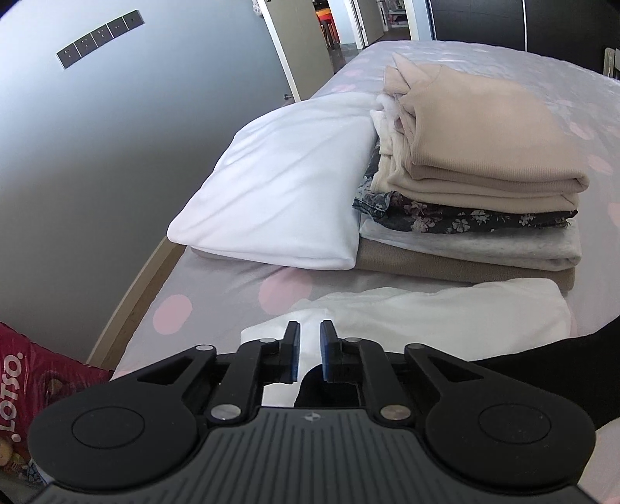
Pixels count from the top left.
pixel <292, 270> observed depth	38.6 cm
measured distance pixel <486, 168> to pixel <525, 275>	14.5 cm
farther item, pixel <125, 321> vs pixel <486, 168>	pixel <125, 321>
3D dist pixel <292, 270> to pixel <87, 173>	102.4 cm
pixel <525, 275> observed depth	25.6 cm
pixel <104, 249> depth (from camera)	98.4 cm
